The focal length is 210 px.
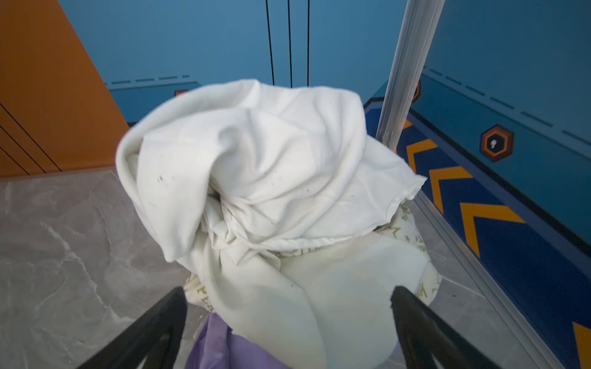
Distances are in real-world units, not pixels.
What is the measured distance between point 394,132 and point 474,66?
194mm

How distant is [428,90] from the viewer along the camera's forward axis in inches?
15.21

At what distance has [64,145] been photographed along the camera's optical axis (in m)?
0.46

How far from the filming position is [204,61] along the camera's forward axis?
393 mm

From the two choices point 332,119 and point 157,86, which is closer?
point 332,119

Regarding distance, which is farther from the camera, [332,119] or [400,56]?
[400,56]

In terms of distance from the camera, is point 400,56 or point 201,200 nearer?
point 201,200

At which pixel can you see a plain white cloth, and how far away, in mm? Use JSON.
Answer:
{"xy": [255, 166], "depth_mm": 172}

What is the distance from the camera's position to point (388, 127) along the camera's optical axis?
48.8cm

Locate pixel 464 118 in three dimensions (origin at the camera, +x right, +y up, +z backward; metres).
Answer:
(0.273, 0.088, -0.322)

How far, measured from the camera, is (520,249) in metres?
0.27

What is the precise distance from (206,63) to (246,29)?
0.318ft

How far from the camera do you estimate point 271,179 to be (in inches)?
7.10

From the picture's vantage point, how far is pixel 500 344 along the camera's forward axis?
0.686 feet

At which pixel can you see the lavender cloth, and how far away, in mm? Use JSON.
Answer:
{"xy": [217, 348], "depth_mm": 187}

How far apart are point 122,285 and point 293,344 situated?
259mm

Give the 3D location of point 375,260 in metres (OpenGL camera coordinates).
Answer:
(0.077, -0.068, -0.183)

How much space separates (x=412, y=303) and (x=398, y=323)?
0.054 ft

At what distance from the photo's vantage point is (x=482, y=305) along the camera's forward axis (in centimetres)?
23.4
